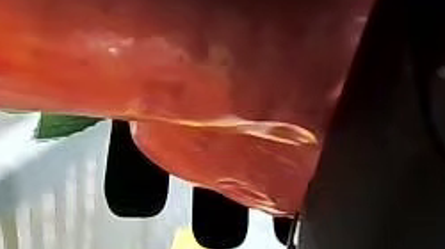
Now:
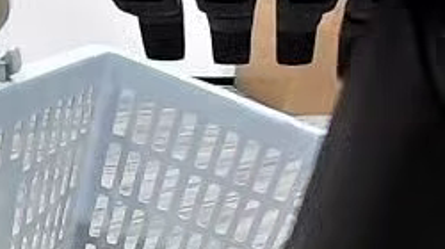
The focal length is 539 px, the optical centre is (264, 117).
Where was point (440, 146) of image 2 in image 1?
on the gripper
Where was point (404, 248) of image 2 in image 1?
on the gripper
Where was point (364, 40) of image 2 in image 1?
on the gripper
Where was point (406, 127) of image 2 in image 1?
on the gripper
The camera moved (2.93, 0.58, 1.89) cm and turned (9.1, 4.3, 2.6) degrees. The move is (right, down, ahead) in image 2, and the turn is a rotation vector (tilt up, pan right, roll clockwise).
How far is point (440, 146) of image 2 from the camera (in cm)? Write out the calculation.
In image 1: it moves with the camera, so can't triangulate
Estimated depth ≈ 6.0 cm
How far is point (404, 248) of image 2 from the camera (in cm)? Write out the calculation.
In image 1: it moves with the camera, so can't triangulate
Estimated depth ≈ 6.7 cm
